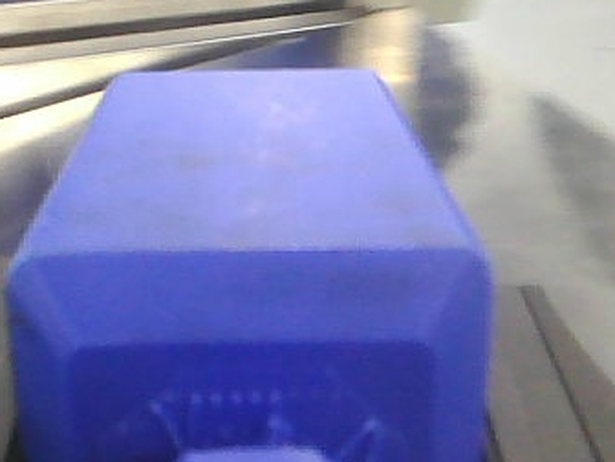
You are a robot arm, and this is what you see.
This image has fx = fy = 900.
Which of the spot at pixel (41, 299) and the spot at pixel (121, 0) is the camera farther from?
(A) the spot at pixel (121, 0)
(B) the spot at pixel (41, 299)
(A) the spot at pixel (121, 0)

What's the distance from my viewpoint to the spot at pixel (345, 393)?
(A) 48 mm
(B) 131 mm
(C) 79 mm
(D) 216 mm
(C) 79 mm

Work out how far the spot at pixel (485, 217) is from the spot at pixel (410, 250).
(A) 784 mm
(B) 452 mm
(B) 452 mm

